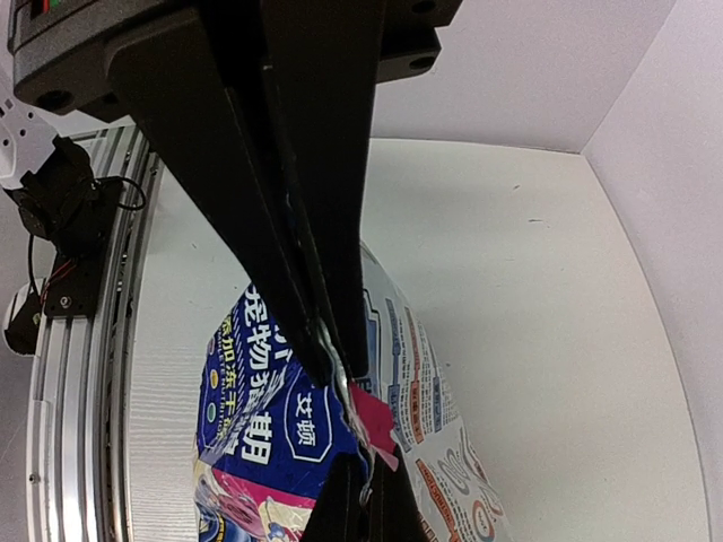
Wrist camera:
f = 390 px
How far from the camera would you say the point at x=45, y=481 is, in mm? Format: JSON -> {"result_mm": 264}
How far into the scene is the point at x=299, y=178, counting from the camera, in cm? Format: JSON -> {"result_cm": 6.3}
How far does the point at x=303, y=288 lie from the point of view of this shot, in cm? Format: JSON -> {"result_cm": 7.9}
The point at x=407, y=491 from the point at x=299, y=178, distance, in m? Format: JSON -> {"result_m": 0.066}
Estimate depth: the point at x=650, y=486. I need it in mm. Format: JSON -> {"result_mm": 336}
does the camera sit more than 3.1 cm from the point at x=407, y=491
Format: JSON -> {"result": true}
